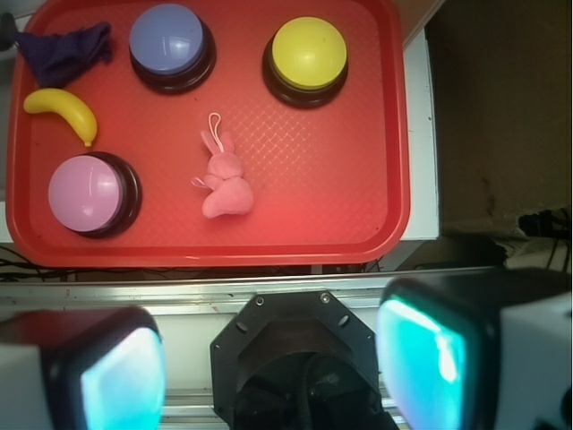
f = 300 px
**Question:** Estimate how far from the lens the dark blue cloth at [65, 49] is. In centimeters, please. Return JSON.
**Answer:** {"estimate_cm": 28.1}

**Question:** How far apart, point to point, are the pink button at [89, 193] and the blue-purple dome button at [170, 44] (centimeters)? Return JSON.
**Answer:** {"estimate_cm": 15.9}

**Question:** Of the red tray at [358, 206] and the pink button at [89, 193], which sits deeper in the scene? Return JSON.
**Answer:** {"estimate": "red tray"}

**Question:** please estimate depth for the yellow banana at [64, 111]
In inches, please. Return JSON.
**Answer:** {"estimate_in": 11.1}

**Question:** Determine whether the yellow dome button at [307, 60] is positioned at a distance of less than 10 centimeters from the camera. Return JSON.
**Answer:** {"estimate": false}

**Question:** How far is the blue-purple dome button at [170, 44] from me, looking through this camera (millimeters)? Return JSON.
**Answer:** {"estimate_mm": 271}

